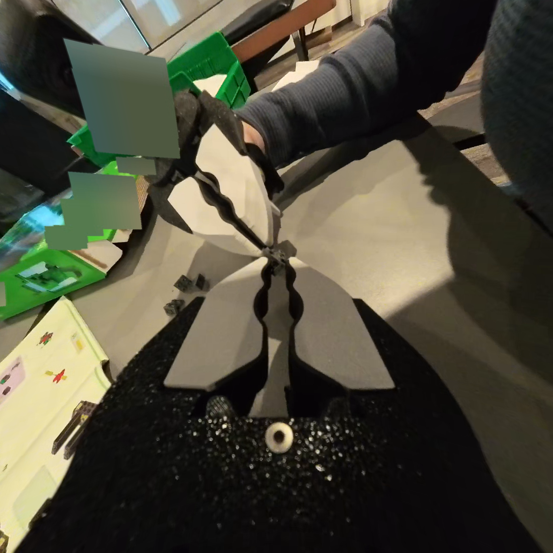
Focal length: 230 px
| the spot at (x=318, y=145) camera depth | 26.2 cm |
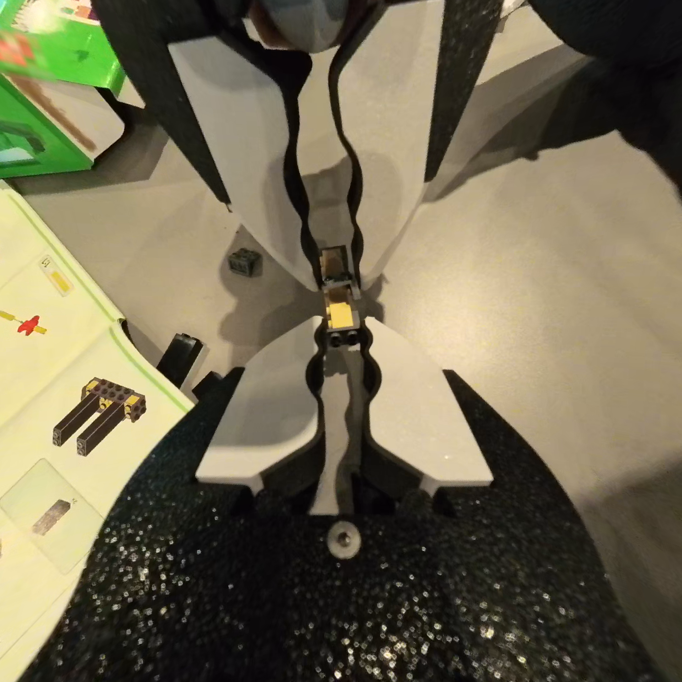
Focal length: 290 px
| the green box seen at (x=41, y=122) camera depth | 20.5 cm |
